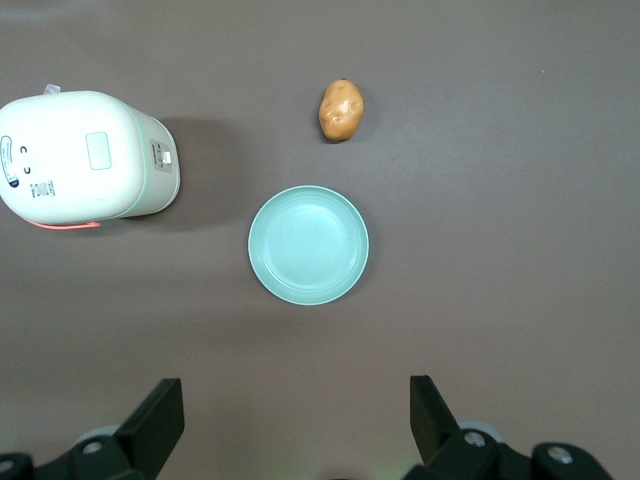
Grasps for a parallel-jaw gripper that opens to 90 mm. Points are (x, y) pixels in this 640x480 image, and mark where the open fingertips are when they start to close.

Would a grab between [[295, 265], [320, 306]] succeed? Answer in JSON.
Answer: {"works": false, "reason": "finger_hits_object"}

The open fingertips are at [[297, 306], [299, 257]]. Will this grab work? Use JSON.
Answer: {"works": true}

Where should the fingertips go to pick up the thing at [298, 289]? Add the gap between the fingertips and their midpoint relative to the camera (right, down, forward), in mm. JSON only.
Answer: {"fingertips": [[246, 253], [291, 251]], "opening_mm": 77, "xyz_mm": [-93, 20, 653]}

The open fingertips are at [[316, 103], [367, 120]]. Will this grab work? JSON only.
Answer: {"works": true}

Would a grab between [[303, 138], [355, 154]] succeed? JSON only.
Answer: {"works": false, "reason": "misses"}

